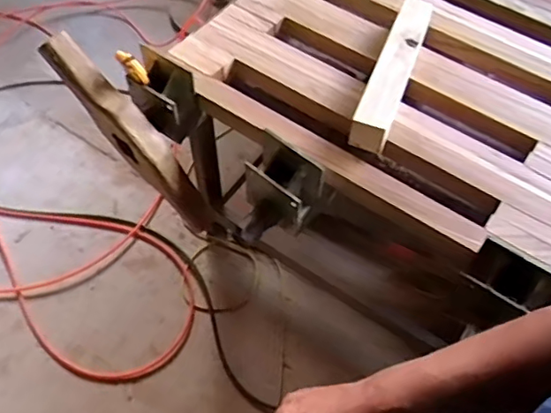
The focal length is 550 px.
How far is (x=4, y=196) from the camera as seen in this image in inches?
78.17

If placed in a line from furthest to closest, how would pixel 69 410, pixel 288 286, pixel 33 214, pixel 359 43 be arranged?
1. pixel 33 214
2. pixel 288 286
3. pixel 69 410
4. pixel 359 43

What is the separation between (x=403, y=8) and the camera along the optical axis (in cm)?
106.8

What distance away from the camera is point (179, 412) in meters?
1.529

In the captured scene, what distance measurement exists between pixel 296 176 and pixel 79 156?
1598 millimetres

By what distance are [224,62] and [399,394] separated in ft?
2.286

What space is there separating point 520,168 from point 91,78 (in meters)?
0.704

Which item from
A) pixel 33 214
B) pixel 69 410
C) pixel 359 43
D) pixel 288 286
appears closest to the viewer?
pixel 359 43

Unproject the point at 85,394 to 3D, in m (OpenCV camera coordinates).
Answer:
(-0.517, 0.511, 1.569)

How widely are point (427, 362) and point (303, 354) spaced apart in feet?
3.773

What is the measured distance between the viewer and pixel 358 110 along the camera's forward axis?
91.9 cm

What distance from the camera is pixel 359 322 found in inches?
63.25

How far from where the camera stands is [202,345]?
5.469ft

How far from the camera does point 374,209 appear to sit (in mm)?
850

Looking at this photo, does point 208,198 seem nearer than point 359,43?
No

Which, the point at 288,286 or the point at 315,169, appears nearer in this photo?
the point at 315,169

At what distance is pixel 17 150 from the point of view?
2.069 m

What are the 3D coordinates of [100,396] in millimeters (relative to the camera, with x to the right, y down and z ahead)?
(-475, 515, 1565)

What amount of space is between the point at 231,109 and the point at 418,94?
0.337 meters

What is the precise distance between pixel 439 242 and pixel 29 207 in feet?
5.280

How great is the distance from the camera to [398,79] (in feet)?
3.130

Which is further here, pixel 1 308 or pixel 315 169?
pixel 1 308

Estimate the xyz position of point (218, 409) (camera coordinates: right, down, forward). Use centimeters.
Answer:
(-15.2, 54.6, 154.5)
